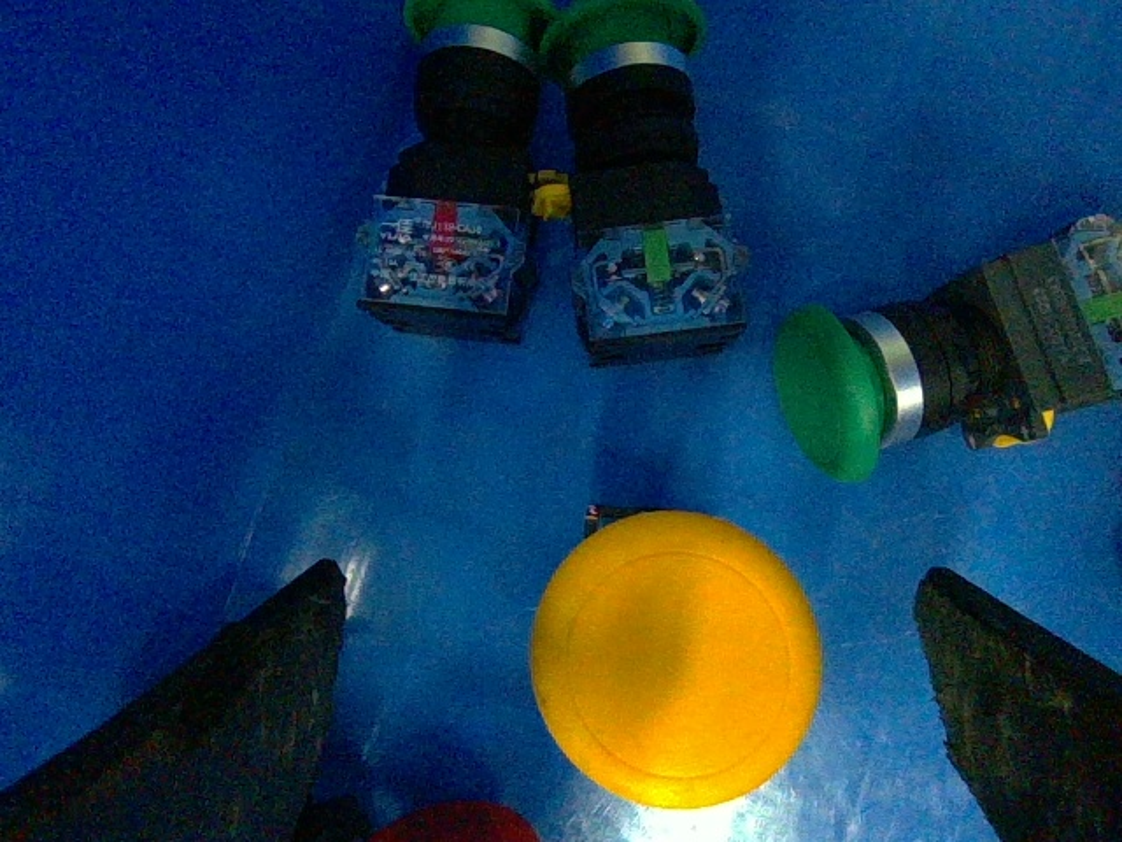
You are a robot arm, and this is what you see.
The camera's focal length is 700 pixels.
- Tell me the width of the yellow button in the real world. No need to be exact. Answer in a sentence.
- The yellow button has a width of 4 cm.
